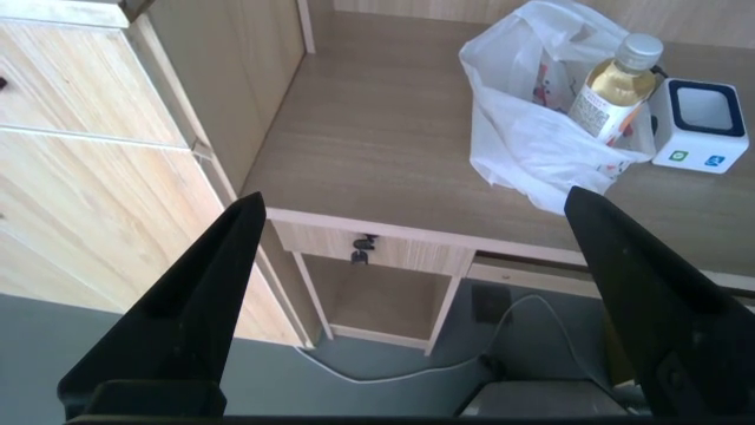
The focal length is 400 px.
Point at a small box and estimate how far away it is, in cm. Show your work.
Position in the image: (698, 124)
Edges: (693, 169), (703, 82)
Apparent size = sqrt((703 - 693)^2 + (169 - 82)^2) = 88 px
True size ≈ 11.8 cm
Distance from the camera = focal length * true size / apparent size = 400 * 11.8 / 88 = 53.6 cm
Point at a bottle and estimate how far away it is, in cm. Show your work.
Position in the image: (619, 84)
Edges: (596, 67), (642, 101)
Apparent size = sqrt((642 - 596)^2 + (101 - 67)^2) = 57 px
True size ≈ 6.0 cm
Distance from the camera = focal length * true size / apparent size = 400 * 6.0 / 57 = 42.1 cm
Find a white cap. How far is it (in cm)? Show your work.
Position in the image: (641, 48)
Edges: (622, 43), (656, 60)
Apparent size = sqrt((656 - 622)^2 + (60 - 43)^2) = 38 px
True size ≈ 3.6 cm
Distance from the camera = focal length * true size / apparent size = 400 * 3.6 / 38 = 37.9 cm
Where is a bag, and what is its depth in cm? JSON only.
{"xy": [531, 59], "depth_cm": 59.2}
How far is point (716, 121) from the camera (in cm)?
49.4
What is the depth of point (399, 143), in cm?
54.9
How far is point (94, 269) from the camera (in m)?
0.749
